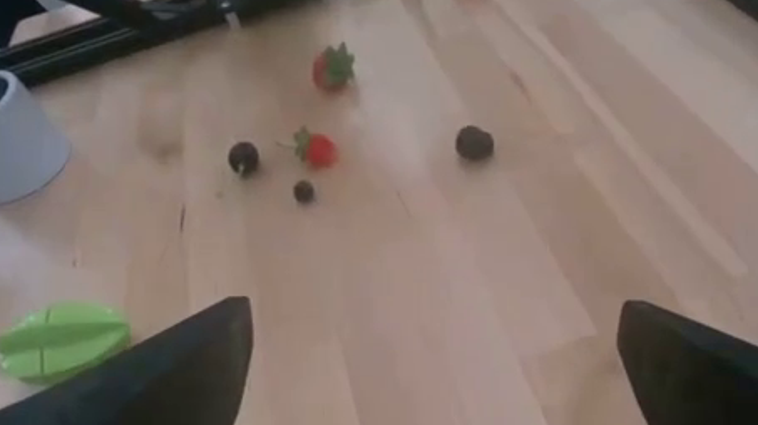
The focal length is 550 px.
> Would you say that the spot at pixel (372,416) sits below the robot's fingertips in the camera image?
yes
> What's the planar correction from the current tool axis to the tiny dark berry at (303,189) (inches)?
left by 2.9, down by 1.8
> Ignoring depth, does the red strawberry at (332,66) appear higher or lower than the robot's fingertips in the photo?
higher
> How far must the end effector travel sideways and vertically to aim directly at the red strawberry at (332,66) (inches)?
left by 2.3, up by 1.5
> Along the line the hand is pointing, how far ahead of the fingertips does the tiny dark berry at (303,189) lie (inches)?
11.7
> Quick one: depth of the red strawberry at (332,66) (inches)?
18.4
